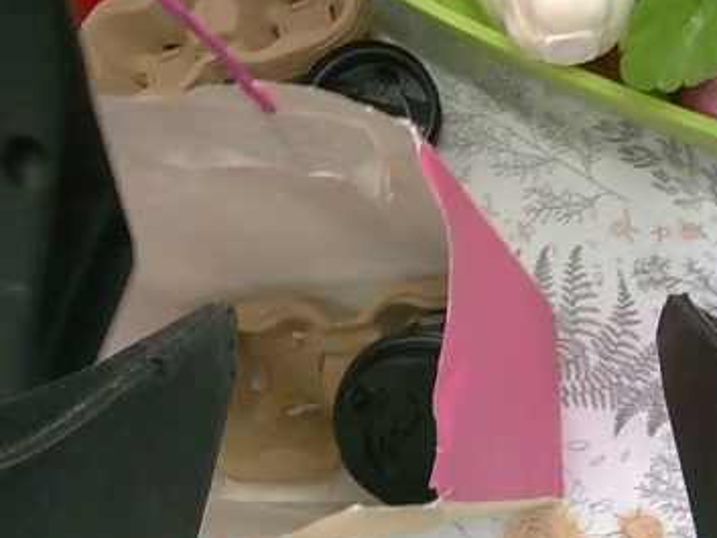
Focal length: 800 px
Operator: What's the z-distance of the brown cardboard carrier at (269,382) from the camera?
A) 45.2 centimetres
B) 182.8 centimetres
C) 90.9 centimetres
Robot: A
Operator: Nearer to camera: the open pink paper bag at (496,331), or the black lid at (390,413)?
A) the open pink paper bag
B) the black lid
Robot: A
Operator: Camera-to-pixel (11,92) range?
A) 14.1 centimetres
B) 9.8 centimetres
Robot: A
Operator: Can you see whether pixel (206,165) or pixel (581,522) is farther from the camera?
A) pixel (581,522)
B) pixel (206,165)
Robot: A
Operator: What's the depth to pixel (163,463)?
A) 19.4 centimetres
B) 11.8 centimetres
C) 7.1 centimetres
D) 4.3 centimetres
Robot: B
